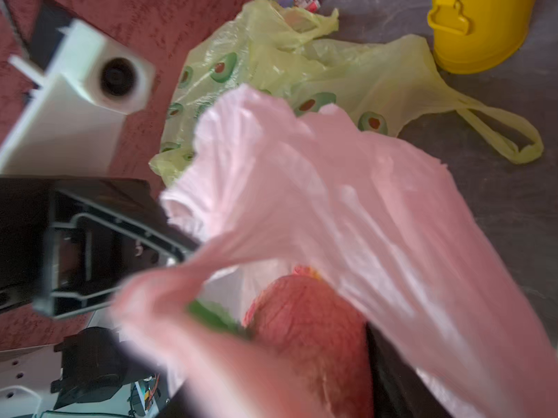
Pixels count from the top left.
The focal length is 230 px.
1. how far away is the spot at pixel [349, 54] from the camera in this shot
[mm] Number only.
338
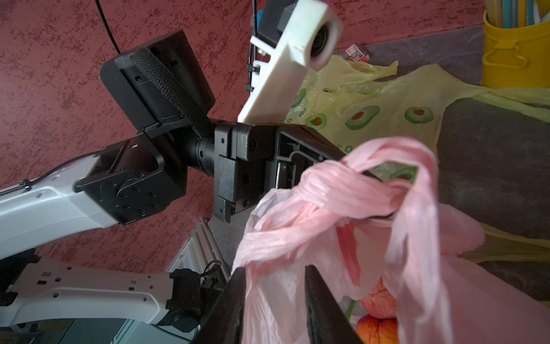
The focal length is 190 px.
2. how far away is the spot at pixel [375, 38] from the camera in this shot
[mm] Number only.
567
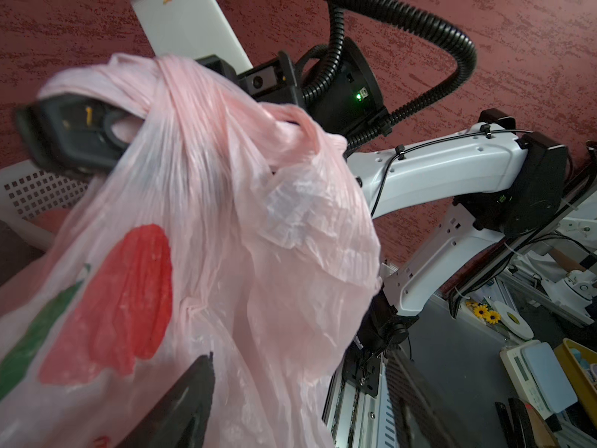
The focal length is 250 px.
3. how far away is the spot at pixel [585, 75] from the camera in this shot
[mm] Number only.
477
